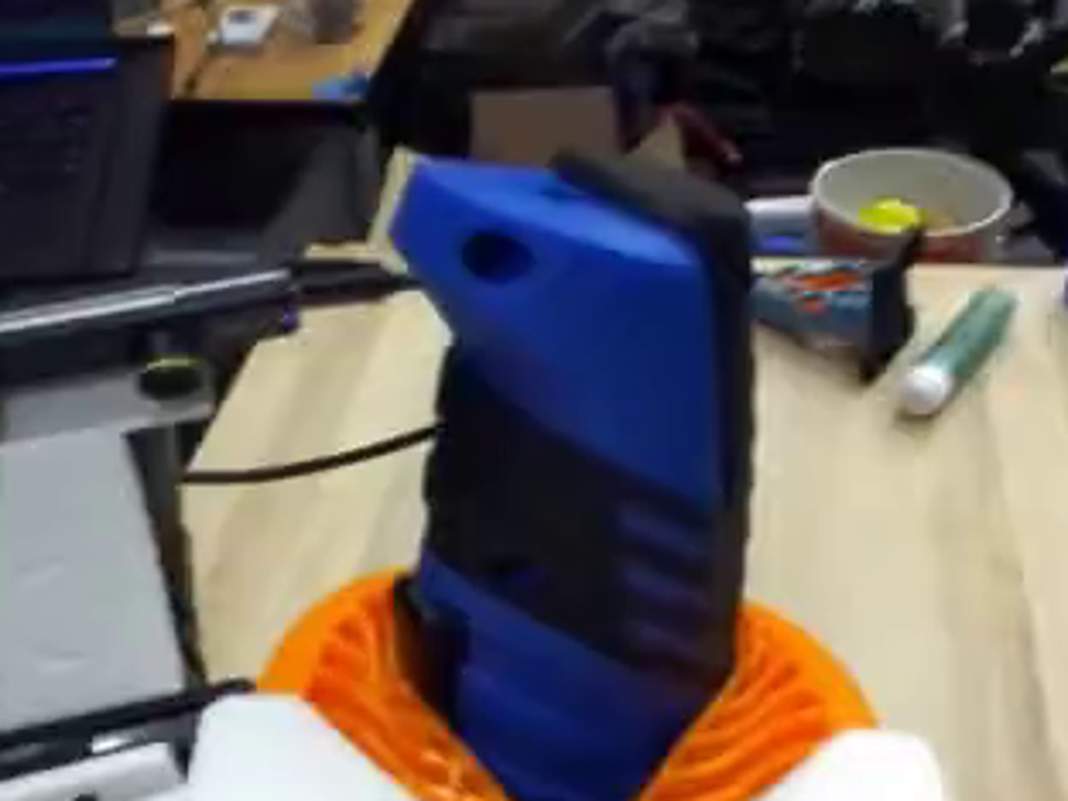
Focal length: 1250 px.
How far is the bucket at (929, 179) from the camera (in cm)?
96.6
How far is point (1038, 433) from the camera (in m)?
0.778
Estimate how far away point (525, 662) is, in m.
0.166
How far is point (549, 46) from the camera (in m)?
2.651
